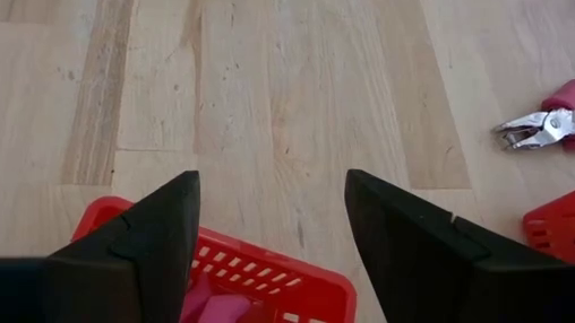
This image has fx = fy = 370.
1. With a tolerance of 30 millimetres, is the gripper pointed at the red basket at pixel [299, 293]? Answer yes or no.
no
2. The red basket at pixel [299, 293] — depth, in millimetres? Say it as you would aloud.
one hundred sixty-one millimetres
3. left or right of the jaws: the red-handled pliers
right
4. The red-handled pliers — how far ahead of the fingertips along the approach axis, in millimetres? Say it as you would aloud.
one hundred fifty millimetres
